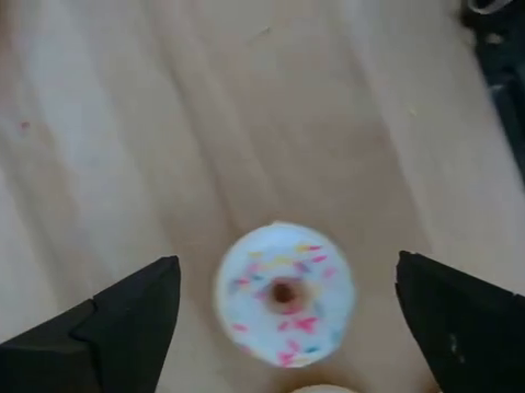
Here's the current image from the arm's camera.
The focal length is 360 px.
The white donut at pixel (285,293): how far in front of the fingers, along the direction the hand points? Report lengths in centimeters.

1.0

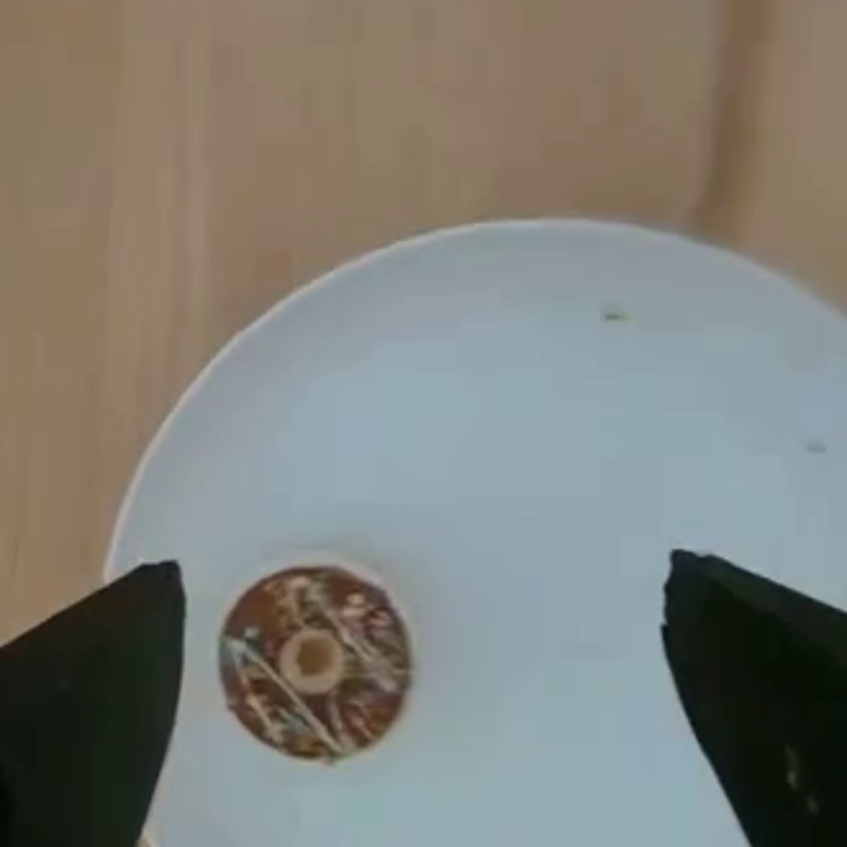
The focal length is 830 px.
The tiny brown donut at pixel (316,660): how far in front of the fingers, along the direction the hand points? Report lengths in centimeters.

6.7

